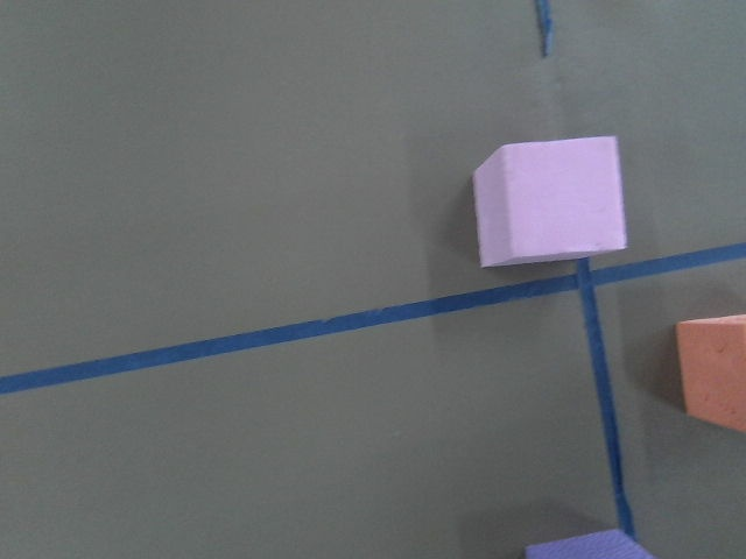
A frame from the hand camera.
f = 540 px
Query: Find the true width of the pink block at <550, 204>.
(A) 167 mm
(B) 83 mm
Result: (B) 83 mm
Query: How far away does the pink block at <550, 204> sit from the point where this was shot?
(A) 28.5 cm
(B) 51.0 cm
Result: (A) 28.5 cm
